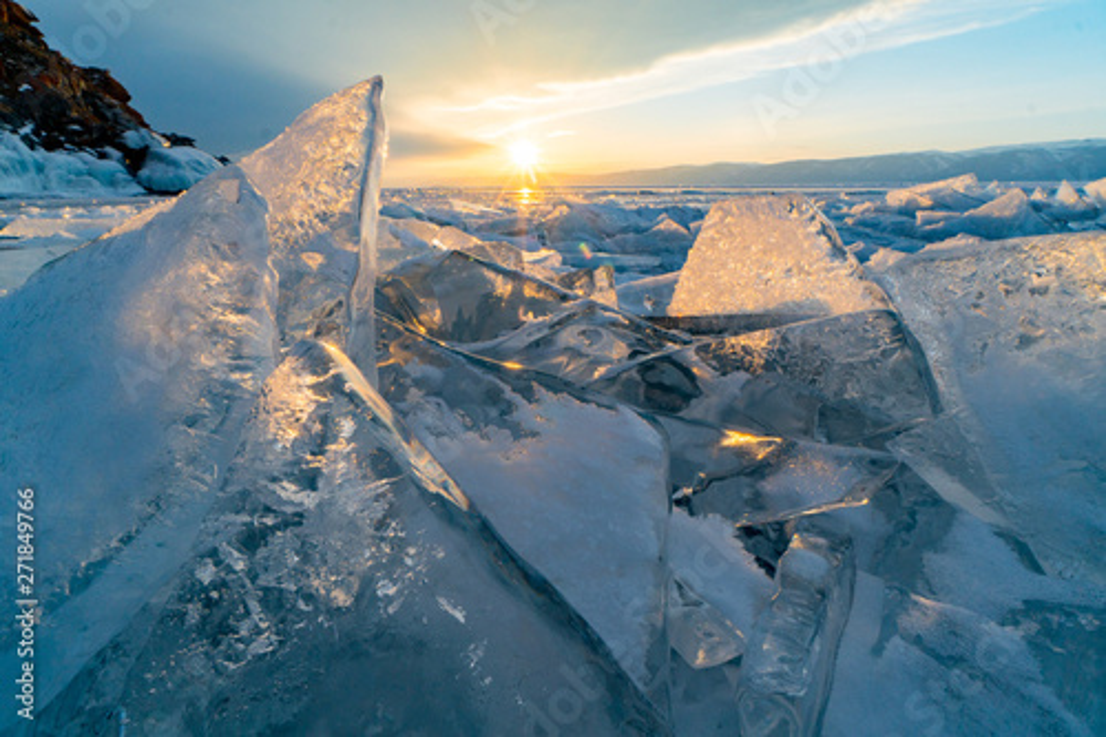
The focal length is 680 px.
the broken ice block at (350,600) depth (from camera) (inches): 23.7
